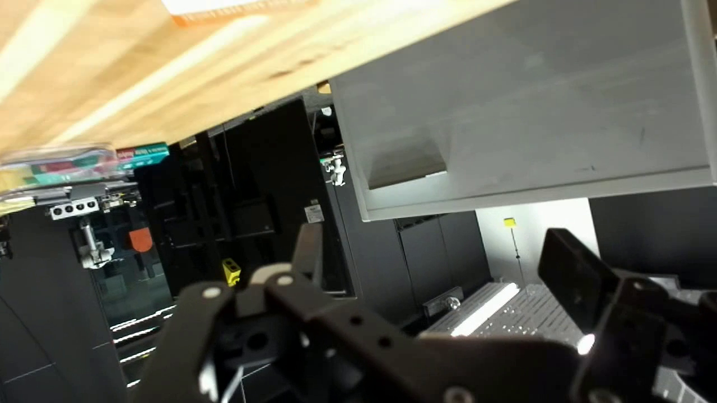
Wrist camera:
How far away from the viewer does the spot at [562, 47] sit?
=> 1.063 metres
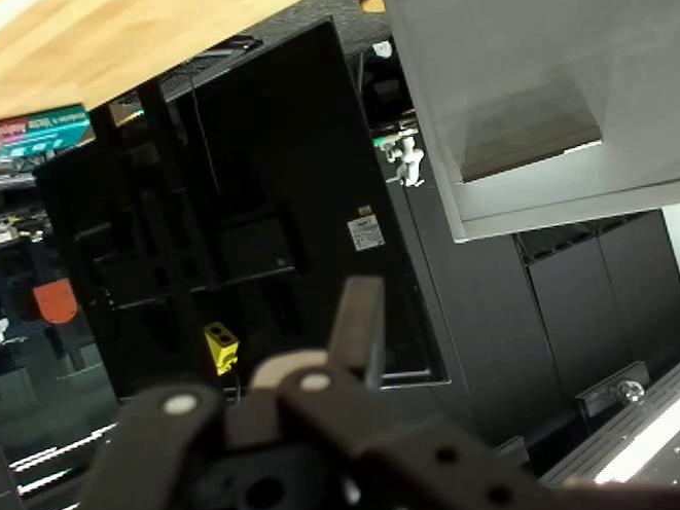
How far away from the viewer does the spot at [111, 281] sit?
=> 2.414 metres
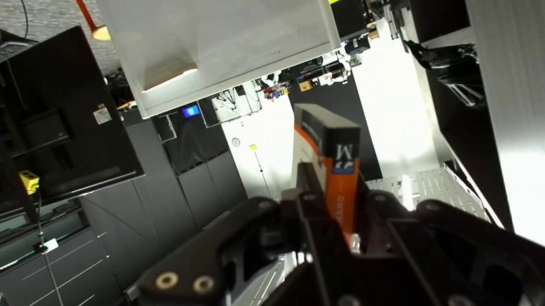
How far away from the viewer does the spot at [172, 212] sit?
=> 6.435 metres
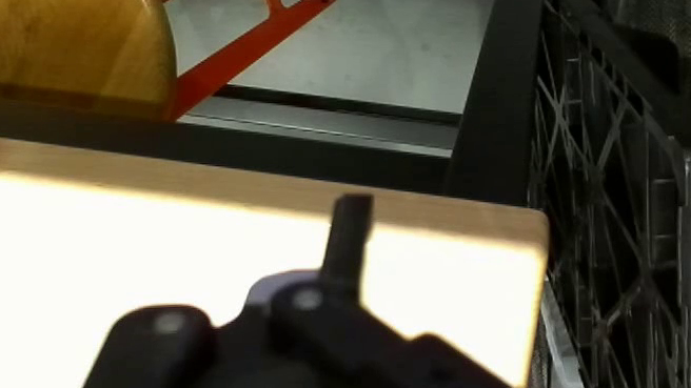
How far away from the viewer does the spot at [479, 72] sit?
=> 0.613 metres
